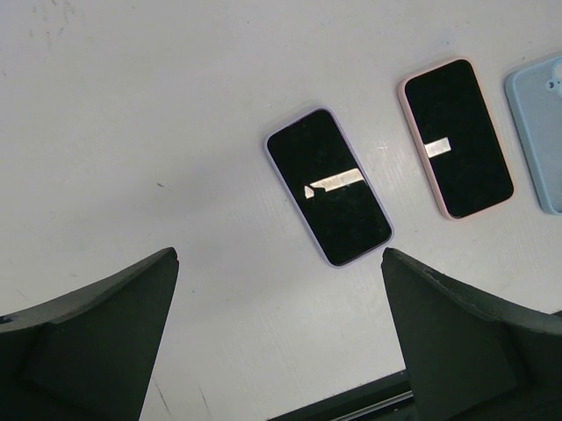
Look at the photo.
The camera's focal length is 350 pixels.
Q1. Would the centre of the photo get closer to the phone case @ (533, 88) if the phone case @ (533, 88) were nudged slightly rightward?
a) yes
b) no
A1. b

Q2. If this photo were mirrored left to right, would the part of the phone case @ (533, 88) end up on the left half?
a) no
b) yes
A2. b

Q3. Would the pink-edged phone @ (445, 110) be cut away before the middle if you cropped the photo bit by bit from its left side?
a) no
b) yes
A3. a

